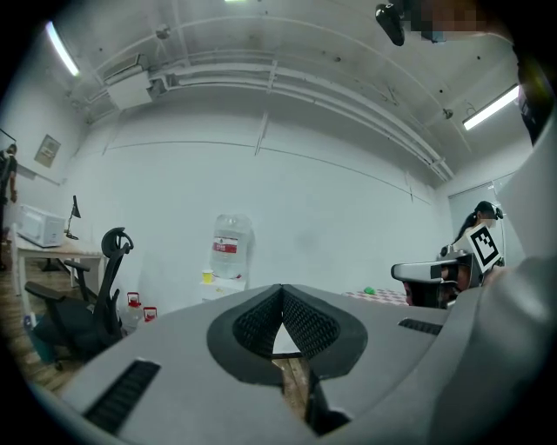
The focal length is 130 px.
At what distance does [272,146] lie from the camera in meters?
1.325

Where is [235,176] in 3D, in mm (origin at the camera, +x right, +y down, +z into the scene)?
(-423, -435, 1197)

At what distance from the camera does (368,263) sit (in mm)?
1252

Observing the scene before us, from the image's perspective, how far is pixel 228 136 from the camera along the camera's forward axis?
1.262m

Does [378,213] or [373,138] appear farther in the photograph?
[373,138]

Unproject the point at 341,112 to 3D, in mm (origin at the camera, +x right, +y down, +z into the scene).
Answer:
(737, -1297, 1202)

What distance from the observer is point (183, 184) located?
1.102 metres

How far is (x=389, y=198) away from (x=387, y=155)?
0.893 meters

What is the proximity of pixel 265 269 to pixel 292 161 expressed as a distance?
44.26 inches

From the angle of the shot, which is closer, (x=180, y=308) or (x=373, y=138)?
(x=180, y=308)

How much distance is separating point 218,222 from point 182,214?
501 millimetres

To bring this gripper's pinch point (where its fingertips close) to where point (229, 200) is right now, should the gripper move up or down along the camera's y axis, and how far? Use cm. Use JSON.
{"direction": "up", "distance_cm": 25.0}

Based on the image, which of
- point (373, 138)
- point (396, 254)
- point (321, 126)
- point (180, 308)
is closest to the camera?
point (180, 308)

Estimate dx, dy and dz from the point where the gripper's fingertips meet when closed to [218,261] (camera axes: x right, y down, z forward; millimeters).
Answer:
(-415, 214, 713)

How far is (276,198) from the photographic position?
1.220 metres

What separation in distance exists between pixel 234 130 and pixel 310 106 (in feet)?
3.973

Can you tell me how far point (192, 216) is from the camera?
106.8 cm

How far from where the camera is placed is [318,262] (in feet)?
3.824

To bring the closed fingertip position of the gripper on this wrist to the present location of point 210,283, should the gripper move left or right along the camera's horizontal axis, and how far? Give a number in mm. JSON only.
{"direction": "left", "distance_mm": 448}

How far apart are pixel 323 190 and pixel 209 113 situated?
172.7 cm

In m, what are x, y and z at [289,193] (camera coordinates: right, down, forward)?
(0.098, -0.275, 1.249)

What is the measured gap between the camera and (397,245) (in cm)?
137.5

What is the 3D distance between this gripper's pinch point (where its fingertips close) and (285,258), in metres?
1.057

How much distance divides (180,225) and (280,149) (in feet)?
4.183

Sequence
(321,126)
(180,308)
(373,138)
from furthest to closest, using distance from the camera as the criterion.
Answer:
(373,138), (321,126), (180,308)

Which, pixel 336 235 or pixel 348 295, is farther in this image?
pixel 336 235

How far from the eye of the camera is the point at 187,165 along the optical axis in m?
1.140
